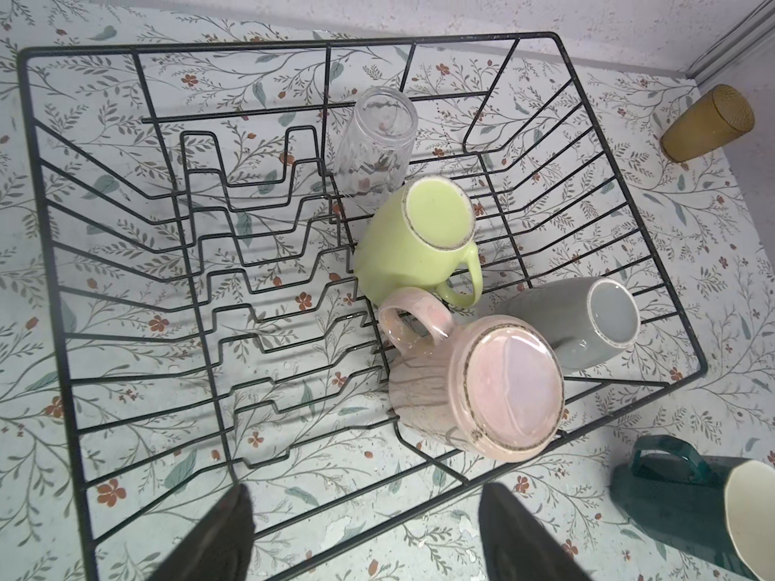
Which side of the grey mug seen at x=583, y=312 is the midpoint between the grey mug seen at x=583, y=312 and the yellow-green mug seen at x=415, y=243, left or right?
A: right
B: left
B
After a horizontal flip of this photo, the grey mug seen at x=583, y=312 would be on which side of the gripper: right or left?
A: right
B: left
B
